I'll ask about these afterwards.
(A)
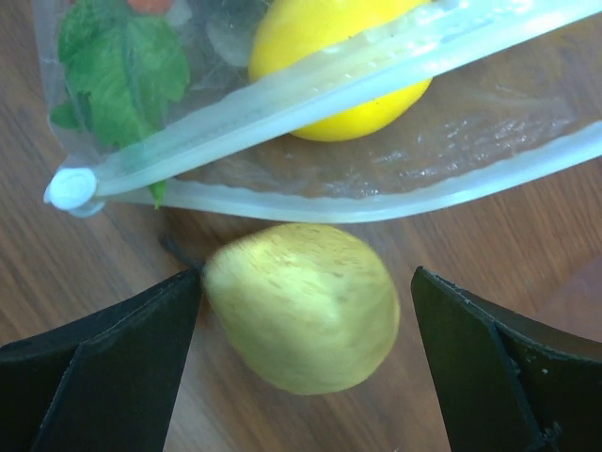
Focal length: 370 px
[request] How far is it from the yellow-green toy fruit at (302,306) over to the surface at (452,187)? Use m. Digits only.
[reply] 0.135
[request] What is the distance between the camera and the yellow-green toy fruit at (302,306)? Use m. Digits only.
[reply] 0.135
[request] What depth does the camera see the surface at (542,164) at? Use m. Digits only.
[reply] 0.232
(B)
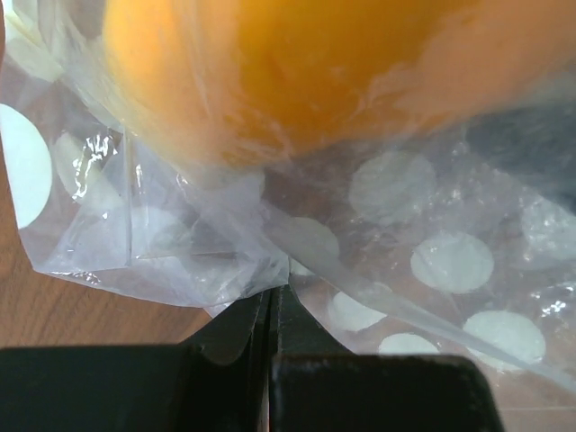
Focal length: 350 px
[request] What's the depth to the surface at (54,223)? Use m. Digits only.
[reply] 0.140
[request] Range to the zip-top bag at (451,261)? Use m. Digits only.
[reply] 0.139
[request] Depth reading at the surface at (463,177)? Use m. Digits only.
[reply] 0.121
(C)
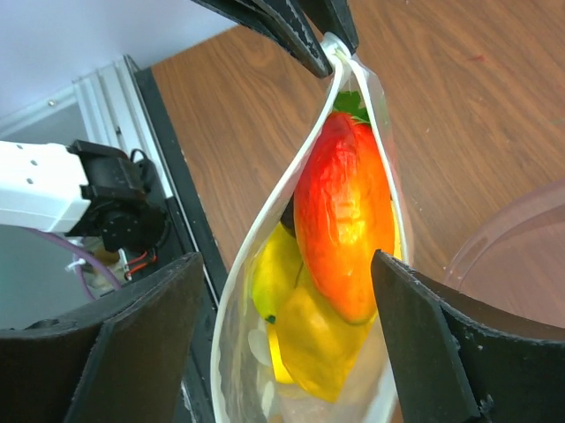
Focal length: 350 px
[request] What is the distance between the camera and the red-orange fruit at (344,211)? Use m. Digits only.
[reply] 0.166
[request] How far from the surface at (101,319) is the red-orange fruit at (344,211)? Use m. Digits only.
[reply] 0.116
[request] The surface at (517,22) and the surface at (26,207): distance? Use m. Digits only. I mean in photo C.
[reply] 0.598
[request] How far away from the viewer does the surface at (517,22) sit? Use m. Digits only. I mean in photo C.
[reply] 0.457
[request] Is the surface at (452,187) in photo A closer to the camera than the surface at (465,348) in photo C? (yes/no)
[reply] No
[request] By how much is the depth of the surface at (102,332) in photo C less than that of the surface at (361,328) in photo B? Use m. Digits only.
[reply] 0.094
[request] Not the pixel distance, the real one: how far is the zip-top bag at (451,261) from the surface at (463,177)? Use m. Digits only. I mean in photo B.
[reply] 0.036
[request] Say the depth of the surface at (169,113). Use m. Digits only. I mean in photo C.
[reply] 0.502
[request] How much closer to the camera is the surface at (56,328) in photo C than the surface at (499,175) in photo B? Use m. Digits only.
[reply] 0.052
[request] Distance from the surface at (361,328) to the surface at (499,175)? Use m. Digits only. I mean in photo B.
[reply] 0.089
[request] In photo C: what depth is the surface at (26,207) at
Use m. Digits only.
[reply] 0.265
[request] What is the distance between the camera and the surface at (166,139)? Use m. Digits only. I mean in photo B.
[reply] 0.122
